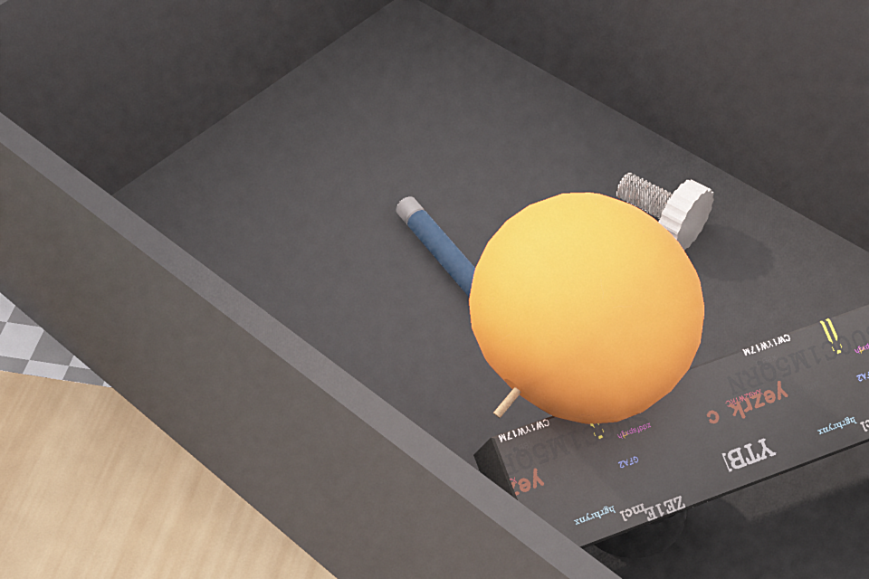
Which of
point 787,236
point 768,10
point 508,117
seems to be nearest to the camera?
point 768,10

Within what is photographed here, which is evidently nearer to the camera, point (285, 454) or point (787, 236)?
point (285, 454)

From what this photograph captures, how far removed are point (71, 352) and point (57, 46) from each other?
4.76 inches

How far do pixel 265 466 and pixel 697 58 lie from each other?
0.252 meters

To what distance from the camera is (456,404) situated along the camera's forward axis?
54.2cm

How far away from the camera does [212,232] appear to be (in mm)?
605

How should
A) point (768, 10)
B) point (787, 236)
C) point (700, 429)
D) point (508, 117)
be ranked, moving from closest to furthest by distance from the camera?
point (700, 429) → point (768, 10) → point (787, 236) → point (508, 117)

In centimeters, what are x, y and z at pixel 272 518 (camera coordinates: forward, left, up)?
(51.1, 5.8, -8.3)

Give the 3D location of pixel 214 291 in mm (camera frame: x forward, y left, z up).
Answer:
(429, 67, -1)

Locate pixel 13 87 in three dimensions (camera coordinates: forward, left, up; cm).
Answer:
(54.8, 16.3, 7.8)

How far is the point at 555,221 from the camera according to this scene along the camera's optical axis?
414 mm

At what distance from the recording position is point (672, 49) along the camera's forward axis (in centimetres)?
59.6

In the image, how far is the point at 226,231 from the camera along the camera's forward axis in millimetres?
606

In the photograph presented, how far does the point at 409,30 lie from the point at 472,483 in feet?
1.164

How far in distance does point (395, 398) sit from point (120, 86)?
17.7 cm

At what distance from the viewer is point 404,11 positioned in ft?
2.288

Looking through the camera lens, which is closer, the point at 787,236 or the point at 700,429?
the point at 700,429

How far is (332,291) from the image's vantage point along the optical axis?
58.1 centimetres

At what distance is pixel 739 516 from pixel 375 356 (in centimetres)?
15.2

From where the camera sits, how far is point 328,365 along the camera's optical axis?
0.409 m

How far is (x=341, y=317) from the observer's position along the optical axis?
0.572 meters

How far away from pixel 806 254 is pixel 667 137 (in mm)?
86

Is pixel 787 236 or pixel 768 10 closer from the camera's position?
pixel 768 10
